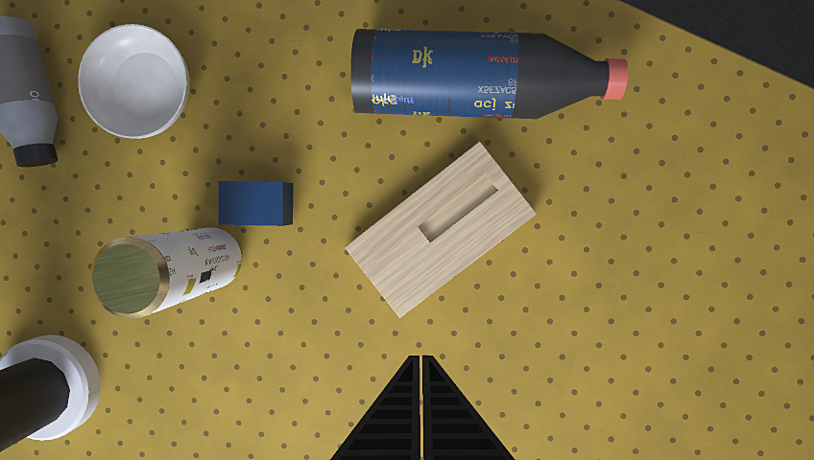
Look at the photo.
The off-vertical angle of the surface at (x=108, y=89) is 63 degrees.
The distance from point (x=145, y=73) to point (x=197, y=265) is 196mm.
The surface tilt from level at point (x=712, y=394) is 0 degrees.
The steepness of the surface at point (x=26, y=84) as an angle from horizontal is 52 degrees.
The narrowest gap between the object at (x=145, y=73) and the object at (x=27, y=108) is 30mm.
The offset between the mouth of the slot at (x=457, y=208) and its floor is 5mm.
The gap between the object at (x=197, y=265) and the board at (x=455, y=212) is 93mm.
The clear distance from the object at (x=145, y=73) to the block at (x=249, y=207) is 64mm.
